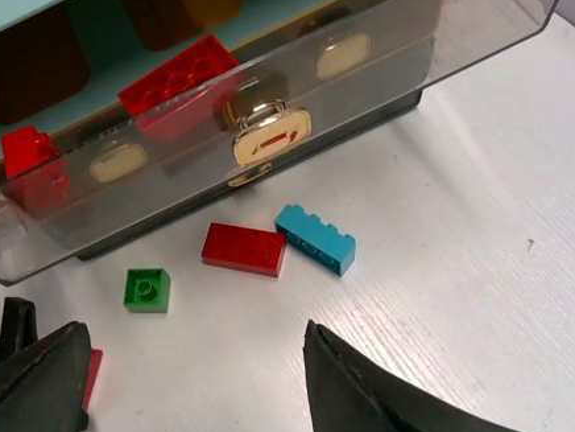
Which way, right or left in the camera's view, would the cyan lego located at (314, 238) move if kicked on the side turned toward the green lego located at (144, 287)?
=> Right.
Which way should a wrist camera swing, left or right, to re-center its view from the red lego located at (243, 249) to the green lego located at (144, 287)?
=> Left.
